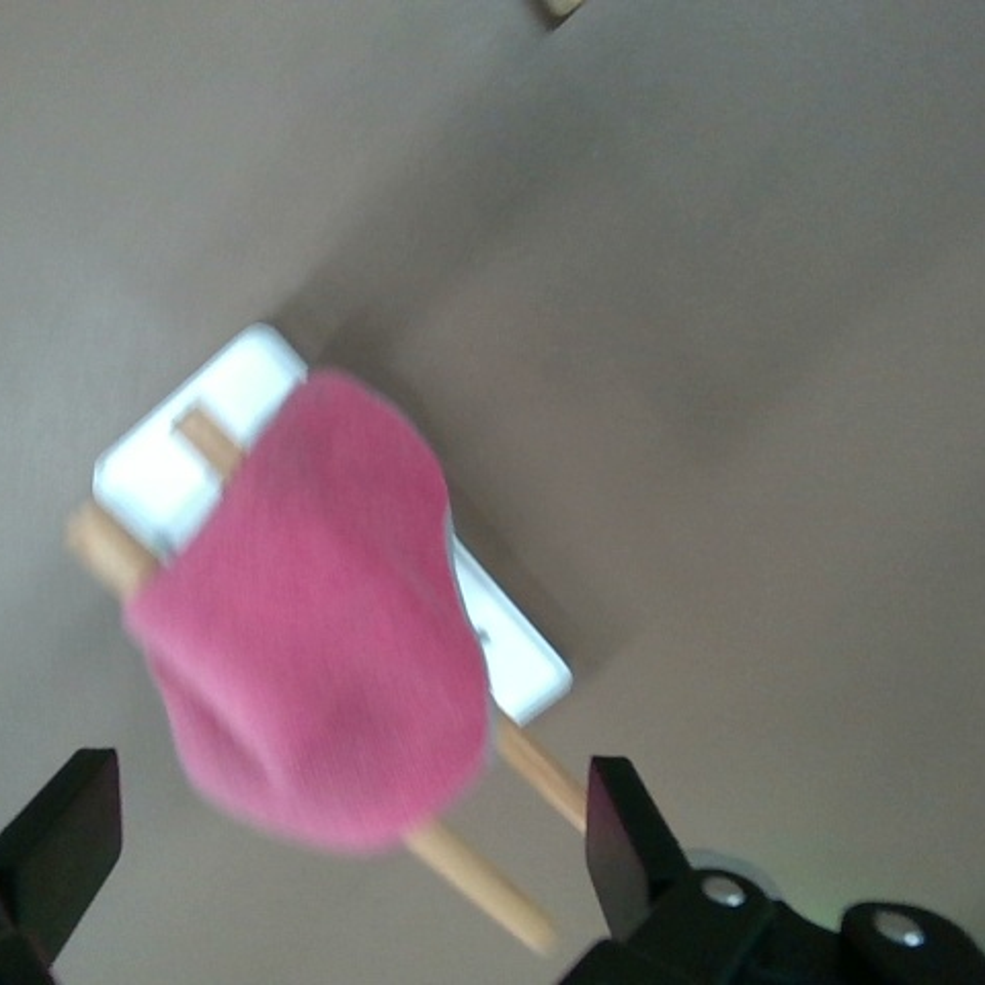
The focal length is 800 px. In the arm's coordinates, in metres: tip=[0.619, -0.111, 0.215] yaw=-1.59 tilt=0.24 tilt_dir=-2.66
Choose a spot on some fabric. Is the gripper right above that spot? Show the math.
Fabric: pixel (308, 641)
Going straight down, the gripper lands at: (337, 619)
Error right in the picture: about -0.010 m
Error up in the picture: about -0.006 m
Picture right, in the arm's axes = (cos(yaw), sin(yaw)) = (cos(-1.59), sin(-1.59)) = (-0.019, -1.000)
Picture up, in the arm's axes = (-sin(yaw), cos(yaw)) = (1.000, -0.019)
Move = error right * picture right + error up * picture up = -0.010 * (-0.019, -1.000) + (-0.006) * (1.000, -0.019) = (-0.006, 0.010) m
Target = tip + move = (0.619, -0.111) + (-0.006, 0.010) = (0.613, -0.101) m
Distance to move = sqrt((-0.006)^2 + 0.010^2) = 0.012 m
Lined up (within 0.02 m)? 0.012 < 0.02, so yes
